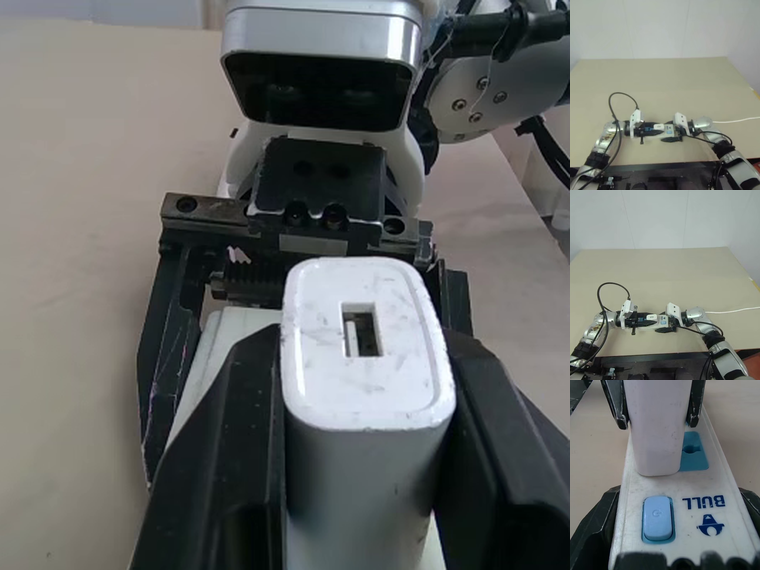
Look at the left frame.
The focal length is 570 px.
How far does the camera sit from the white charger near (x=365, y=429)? approximately 0.066 m
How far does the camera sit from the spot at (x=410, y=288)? approximately 0.090 m
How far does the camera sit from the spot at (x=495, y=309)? approximately 0.232 m
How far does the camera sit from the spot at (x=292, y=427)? approximately 0.070 m
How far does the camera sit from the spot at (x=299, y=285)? approximately 0.091 m
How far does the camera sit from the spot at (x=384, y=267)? approximately 0.095 m
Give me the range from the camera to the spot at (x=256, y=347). approximately 0.082 m
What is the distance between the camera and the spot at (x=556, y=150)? approximately 0.283 m
